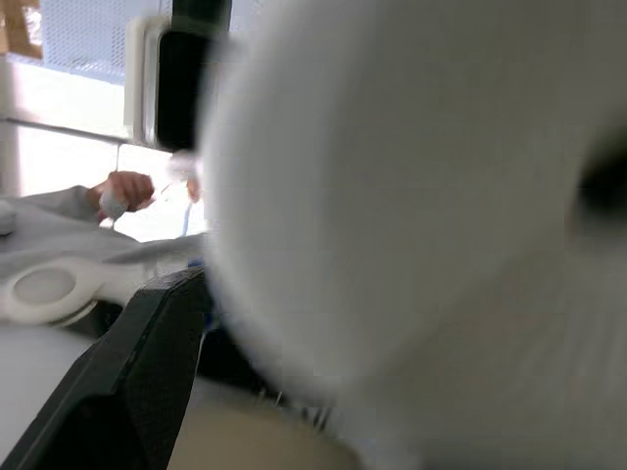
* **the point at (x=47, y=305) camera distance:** 0.259 m.
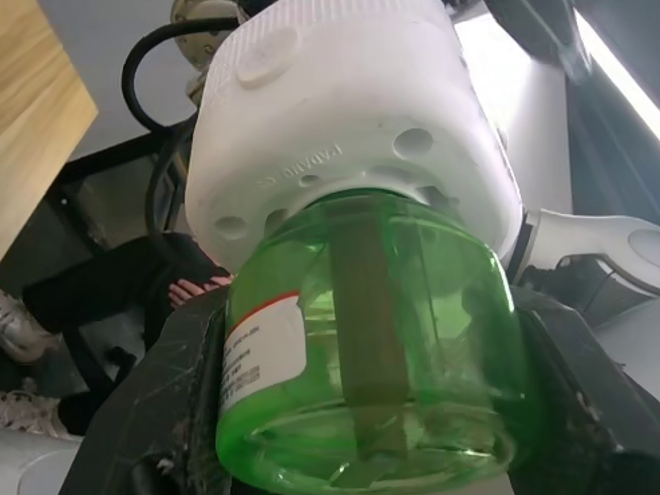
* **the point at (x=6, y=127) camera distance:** 0.467 m.
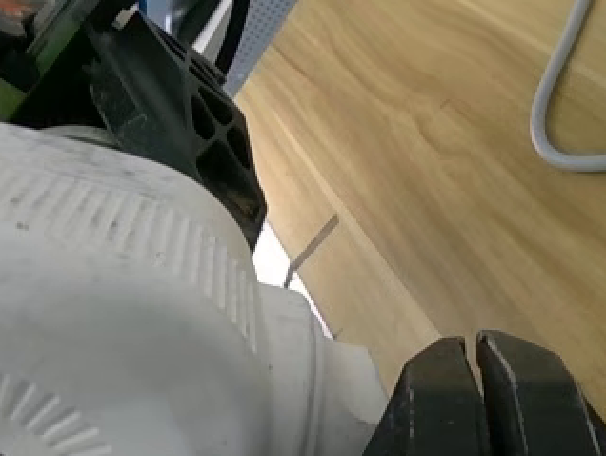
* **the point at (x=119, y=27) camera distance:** 0.155 m.
